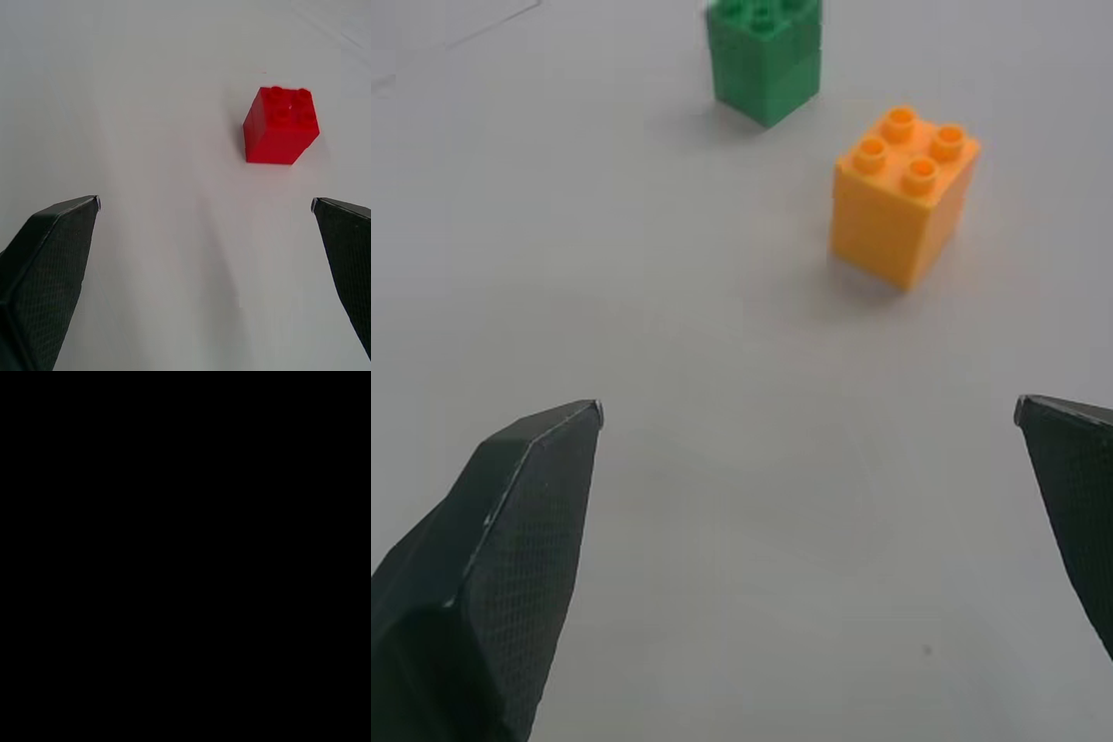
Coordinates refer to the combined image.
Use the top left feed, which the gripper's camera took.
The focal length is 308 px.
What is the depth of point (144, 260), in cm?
15.3
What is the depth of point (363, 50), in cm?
26.8
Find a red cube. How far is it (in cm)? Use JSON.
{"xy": [281, 125], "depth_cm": 16.6}
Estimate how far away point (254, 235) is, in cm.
16.6
